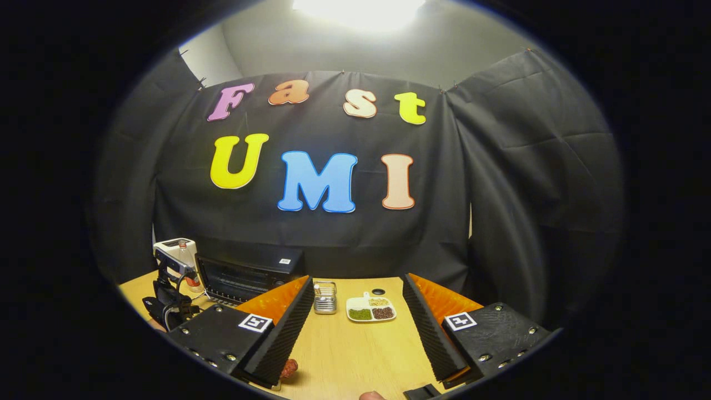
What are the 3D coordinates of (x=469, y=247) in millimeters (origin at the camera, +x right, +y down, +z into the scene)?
(557, 246, 740)

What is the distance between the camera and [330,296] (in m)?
0.501

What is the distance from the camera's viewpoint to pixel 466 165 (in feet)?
2.604

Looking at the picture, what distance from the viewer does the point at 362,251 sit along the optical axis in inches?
29.91

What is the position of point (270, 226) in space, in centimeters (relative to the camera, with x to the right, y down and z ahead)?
(-38.3, 11.2, 71.8)

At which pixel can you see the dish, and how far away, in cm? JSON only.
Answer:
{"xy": [371, 309], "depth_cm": 47.7}

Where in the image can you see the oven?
[244, 275]

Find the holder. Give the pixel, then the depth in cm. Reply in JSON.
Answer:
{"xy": [325, 297], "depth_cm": 49.4}

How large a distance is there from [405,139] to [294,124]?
1.885ft

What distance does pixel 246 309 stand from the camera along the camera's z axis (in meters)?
0.079

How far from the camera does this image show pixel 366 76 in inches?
35.31

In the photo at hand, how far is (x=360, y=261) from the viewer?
75.5 centimetres

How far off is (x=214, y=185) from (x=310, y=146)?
54.6cm

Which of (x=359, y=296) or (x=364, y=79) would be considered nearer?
(x=359, y=296)

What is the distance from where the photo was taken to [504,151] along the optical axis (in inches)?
23.14

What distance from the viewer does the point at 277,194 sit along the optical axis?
2.401 ft

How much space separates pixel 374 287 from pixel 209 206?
89.4 centimetres

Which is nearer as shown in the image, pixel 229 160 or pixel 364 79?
pixel 229 160

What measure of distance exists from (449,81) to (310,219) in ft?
5.094
